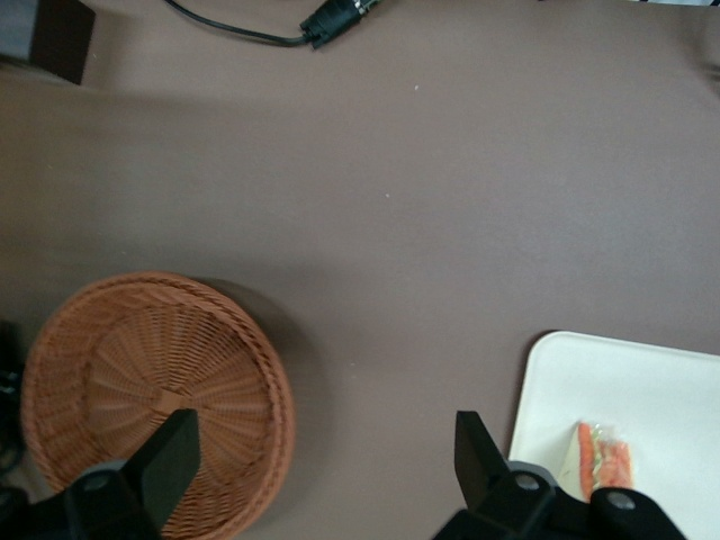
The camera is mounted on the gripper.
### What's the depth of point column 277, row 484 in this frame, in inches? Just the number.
16.9

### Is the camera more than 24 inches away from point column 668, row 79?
no

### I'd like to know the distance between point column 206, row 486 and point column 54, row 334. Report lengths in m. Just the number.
0.229

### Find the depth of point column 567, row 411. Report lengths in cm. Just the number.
45.0

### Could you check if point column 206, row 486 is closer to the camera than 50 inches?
yes

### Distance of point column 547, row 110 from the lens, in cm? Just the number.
43.2

